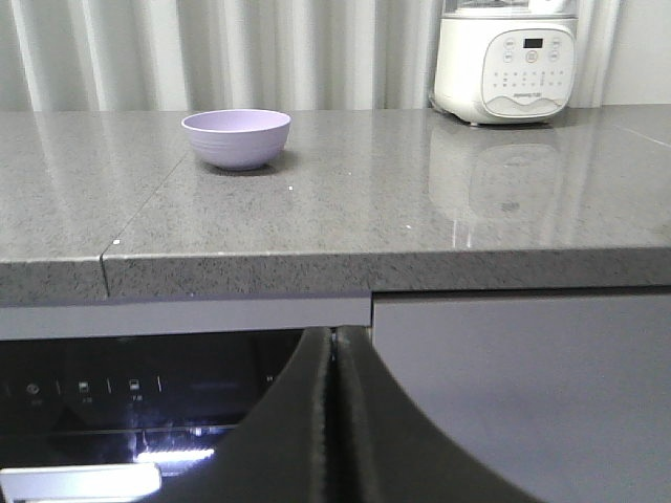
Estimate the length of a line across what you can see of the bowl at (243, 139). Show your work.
Real size ~ 11.3 cm
Endpoints: (189, 139), (285, 139)
Apparent size = 285 - 189 = 96 px
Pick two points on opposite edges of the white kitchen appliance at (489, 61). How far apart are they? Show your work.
Real size ~ 22.0 cm
Endpoints: (437, 61), (575, 61)
Apparent size = 575 - 437 = 138 px
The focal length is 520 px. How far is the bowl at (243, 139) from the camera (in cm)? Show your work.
Depth = focal length * real size / apparent size = 520 * 11.3 / 96 = 61.2 cm
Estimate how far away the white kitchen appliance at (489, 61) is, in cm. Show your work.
Depth = focal length * real size / apparent size = 520 * 22.0 / 138 = 82.9 cm
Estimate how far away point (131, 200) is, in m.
0.552
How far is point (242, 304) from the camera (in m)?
0.466
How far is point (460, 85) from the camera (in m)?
0.850
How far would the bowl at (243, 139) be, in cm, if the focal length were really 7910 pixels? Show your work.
Depth = focal length * real size / apparent size = 7910 * 11.3 / 96 = 931.1 cm
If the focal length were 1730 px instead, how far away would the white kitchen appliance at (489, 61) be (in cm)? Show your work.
Depth = focal length * real size / apparent size = 1730 * 22.0 / 138 = 275.8 cm
